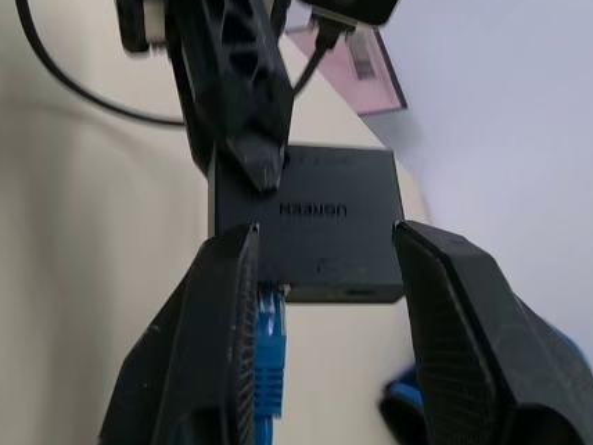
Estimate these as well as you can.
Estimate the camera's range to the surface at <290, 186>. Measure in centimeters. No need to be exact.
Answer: 14 centimeters
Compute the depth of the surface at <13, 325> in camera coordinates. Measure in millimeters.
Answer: 201 millimeters
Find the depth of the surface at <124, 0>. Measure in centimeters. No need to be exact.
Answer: 17 centimeters
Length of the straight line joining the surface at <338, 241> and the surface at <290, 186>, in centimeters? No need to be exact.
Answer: 2 centimeters
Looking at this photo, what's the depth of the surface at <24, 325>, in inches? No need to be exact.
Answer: 8 inches
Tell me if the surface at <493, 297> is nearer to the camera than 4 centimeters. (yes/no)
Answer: no
